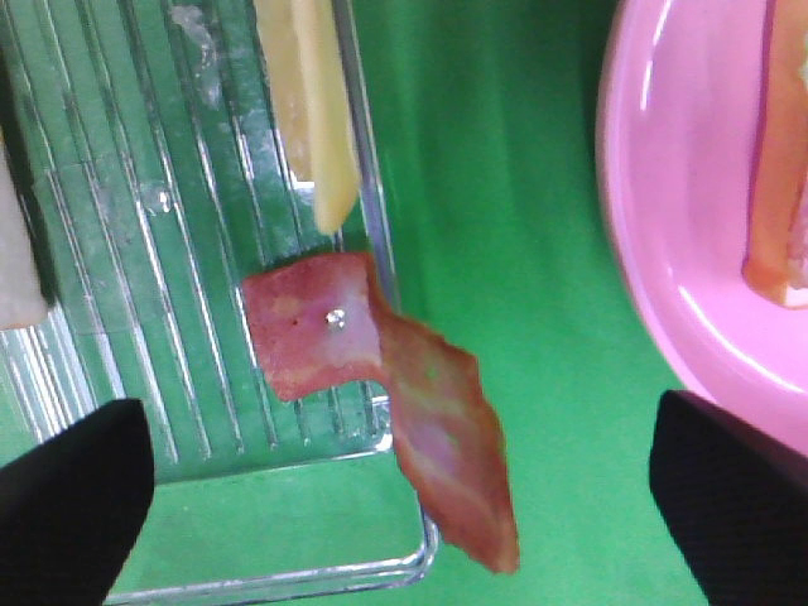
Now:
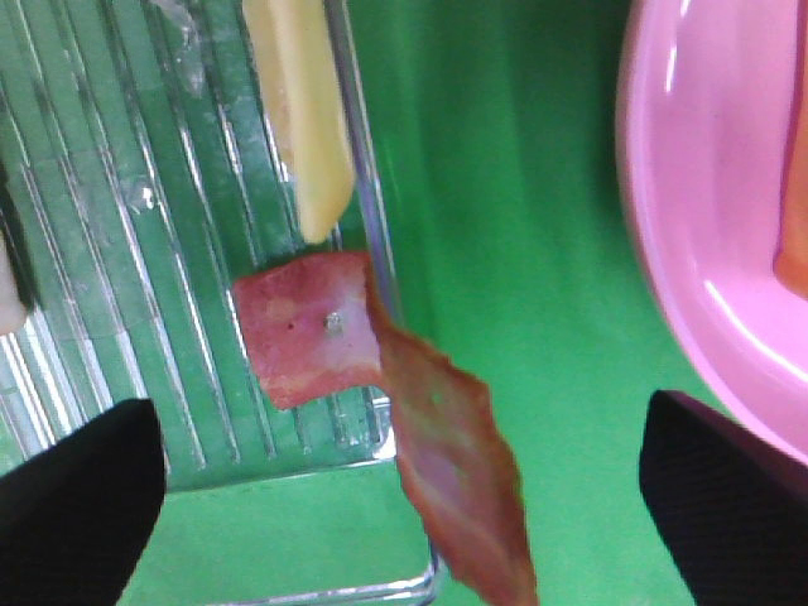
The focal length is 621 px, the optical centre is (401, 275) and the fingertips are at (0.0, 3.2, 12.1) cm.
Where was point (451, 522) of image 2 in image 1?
[443, 488]
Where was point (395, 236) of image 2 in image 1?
[395, 238]
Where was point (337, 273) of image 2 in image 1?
[340, 272]
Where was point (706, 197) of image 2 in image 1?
[679, 208]
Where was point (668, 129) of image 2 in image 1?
[644, 144]
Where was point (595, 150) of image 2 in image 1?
[578, 162]
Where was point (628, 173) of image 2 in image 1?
[606, 183]
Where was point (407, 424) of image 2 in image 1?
[404, 403]
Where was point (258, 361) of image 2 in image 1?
[263, 355]
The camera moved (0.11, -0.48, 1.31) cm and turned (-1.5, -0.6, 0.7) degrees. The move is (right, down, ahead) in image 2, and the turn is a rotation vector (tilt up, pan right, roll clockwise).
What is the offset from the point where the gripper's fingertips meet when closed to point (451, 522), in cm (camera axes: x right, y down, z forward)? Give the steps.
Same point in image 1: (443, 488)
Lens distortion: small
Corrected for the turn = (443, 488) rotated by (1.5, 0.6, -0.7) degrees = (452, 470)
Disparity in y = 470 − 522 = -52 px
Pixels from centre = 470 − 275 = 195 px
Depth = (focal length × move down − pixels from centre × move ahead) / disparity = (621 × (-0.48) − 195 × 1.31) / (-52) = (-298.08 − 255.45) / (-52) = -553.53 / (-52) = 10.6 cm
Right of the camera = (x − centre x) × depth / focal length = (451 − 401) × 10.6 / 621 = 0.9 cm
Down from the camera = (y − centre y) × depth / focal length = (522 − 275) × 10.6 / 621 = 4.2 cm
From the fingertips = (right, down, depth) − fingertips = (0.9, 4.2, 10.6) − (0.0, 3.2, 12.1) = (0.9, 1.0, -1.5) cm
Between the fingers? yes
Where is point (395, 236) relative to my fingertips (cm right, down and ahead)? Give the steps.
Same point in image 1: (395, 238)
Lens distortion: small, but there's too little parallax to triangulate reliably
Depth by eye ≈ 17.3 cm
Right of the camera = (x − centre x) × depth / focal length = (395 − 401) × 17.3 / 621 = -0.2 cm
Down from the camera = (y − centre y) × depth / focal length = (236 − 275) × 17.3 / 621 = -1.1 cm
From the fingertips = (right, down, depth) − fingertips = (-0.2, -1.1, 17.3) − (0.0, 3.2, 12.1) = (-0.2, -4.3, 5.2) cm
Between the fingers? no
